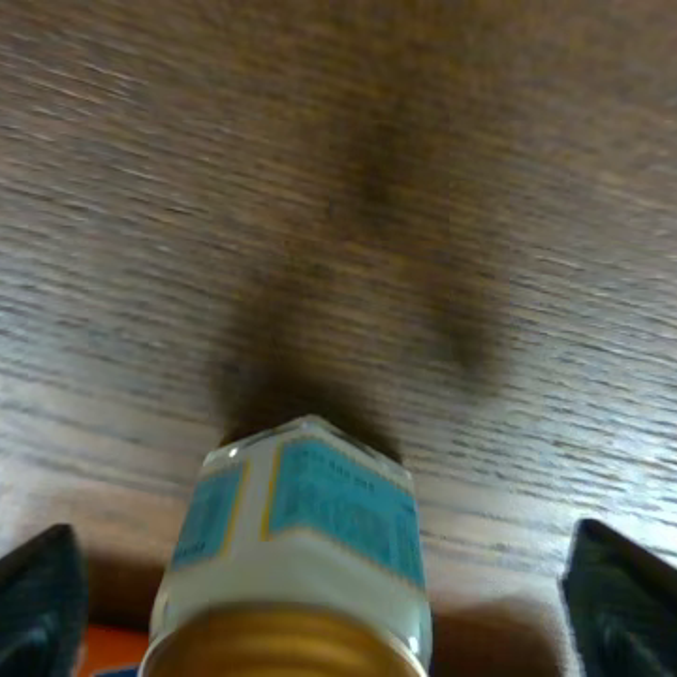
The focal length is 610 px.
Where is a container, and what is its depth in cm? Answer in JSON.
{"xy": [294, 582], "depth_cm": 7.8}
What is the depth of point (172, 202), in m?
0.10
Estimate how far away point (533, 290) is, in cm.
10.1
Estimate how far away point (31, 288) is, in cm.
10.5
